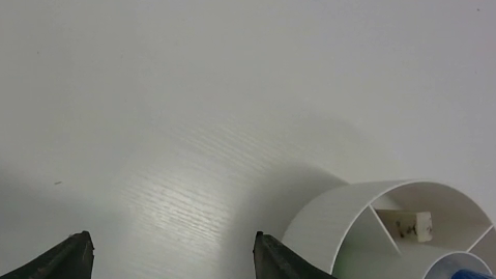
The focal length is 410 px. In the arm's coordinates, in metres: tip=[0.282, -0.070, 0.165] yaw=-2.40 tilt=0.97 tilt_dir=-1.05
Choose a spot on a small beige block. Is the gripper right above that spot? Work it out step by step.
Small beige block: at (414, 224)
Where the gripper would land: (116, 231)
Offset right in the image ≈ 0.190 m
Offset up in the image ≈ 0.004 m
Image right, in the arm's axes = (cos(yaw), sin(yaw)) = (cos(-2.40), sin(-2.40)) = (-0.737, -0.675)
Image up, in the arm's axes = (-sin(yaw), cos(yaw)) = (0.675, -0.737)
Move = offset right * image right + offset up * image up = 0.190 * (-0.737, -0.675) + 0.004 * (0.675, -0.737) = (-0.137, -0.131) m
Target = tip + move = (0.282, -0.070) + (-0.137, -0.131) = (0.145, -0.201) m
Length of the move = sqrt((-0.137)^2 + (-0.131)^2) = 0.190 m
Lined up (within 0.02 m)? 0.190 >= 0.02, so no
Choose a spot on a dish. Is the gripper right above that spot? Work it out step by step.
Dish: at (342, 219)
Where the gripper would land: (116, 231)
Offset right in the image ≈ 0.128 m
Offset up in the image ≈ 0.008 m
Image right, in the arm's axes = (cos(yaw), sin(yaw)) = (cos(-2.40), sin(-2.40)) = (-0.737, -0.675)
Image up, in the arm's axes = (-sin(yaw), cos(yaw)) = (0.675, -0.737)
Move = offset right * image right + offset up * image up = 0.128 * (-0.737, -0.675) + 0.008 * (0.675, -0.737) = (-0.089, -0.092) m
Target = tip + move = (0.282, -0.070) + (-0.089, -0.092) = (0.193, -0.162) m
Length of the move = sqrt((-0.089)^2 + (-0.092)^2) = 0.128 m
Lined up (within 0.02 m)? 0.128 >= 0.02, so no
